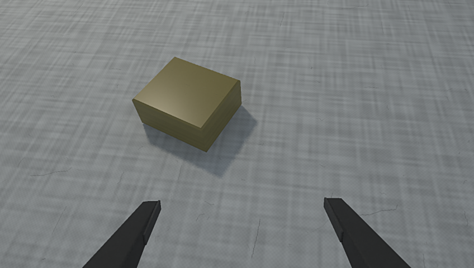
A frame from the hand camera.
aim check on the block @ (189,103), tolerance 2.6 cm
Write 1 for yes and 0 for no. 0
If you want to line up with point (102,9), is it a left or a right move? Left.
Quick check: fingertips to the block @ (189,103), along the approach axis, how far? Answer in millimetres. About 127 mm.
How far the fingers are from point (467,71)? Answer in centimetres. About 27.6 cm.
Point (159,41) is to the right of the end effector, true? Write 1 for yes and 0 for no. 0
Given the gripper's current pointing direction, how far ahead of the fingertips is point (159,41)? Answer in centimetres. About 24.1 cm.
